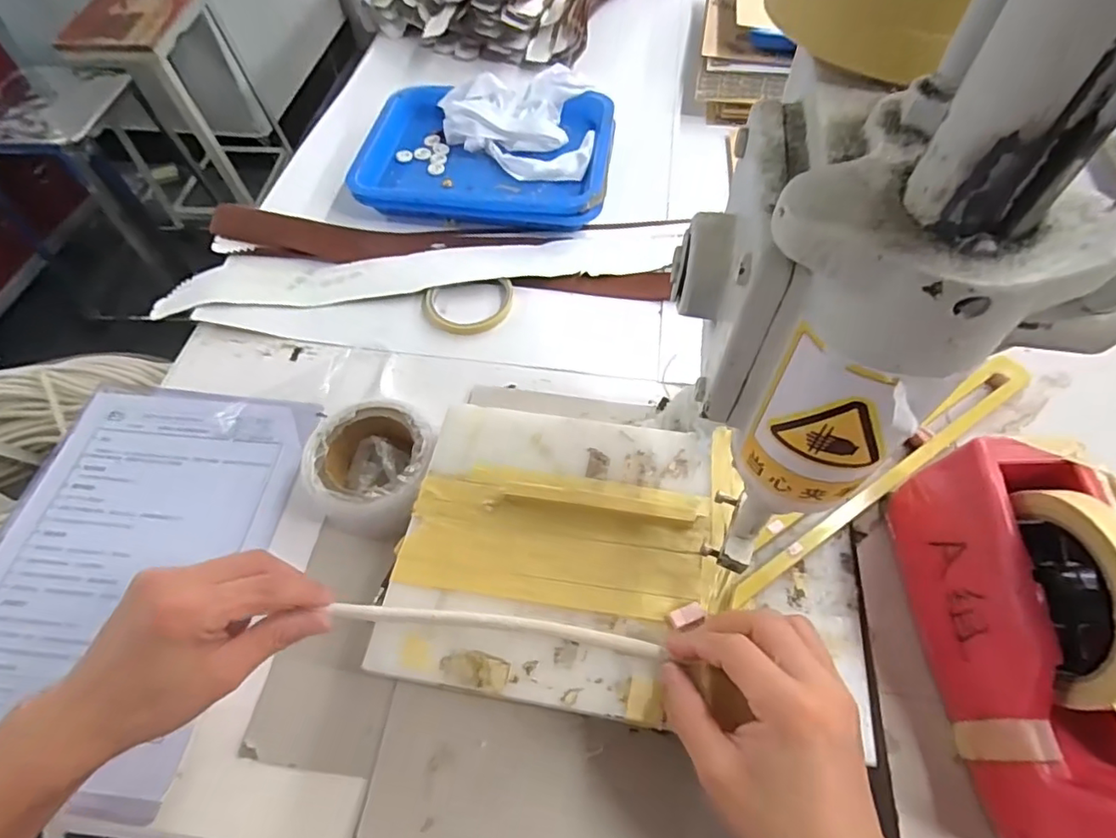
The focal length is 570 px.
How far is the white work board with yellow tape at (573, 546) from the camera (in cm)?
38.6
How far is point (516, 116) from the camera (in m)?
0.668
